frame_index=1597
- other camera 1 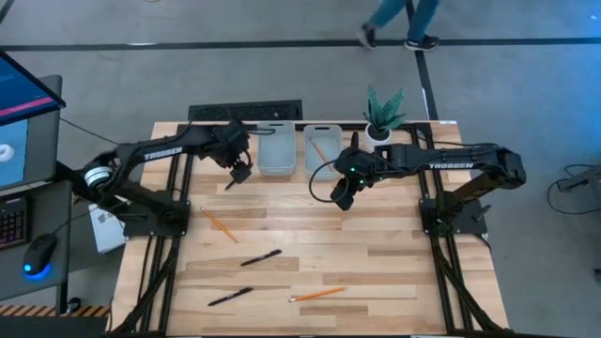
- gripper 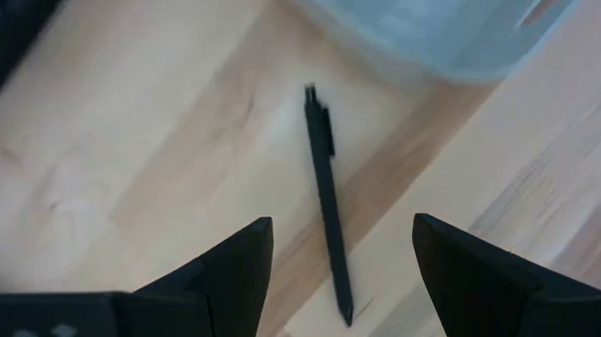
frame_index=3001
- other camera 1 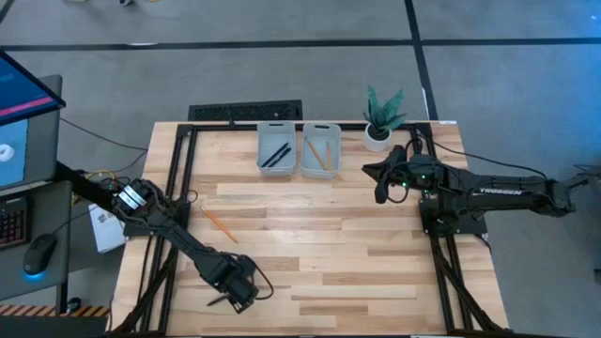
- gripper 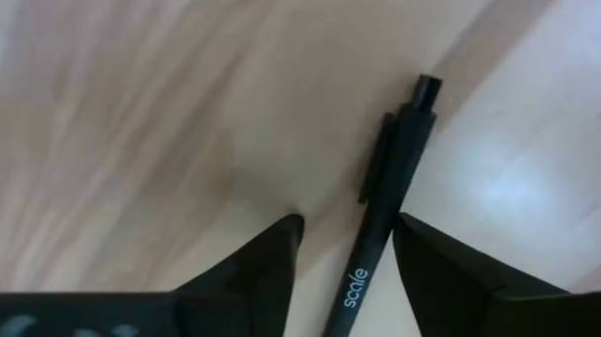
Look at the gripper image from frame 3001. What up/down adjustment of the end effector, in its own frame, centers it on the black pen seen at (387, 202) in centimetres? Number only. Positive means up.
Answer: +1.5
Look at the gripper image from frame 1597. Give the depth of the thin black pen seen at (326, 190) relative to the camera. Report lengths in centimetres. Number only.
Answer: 19.1
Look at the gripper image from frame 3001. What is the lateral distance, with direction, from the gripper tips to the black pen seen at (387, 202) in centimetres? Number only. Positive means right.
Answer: +1.2
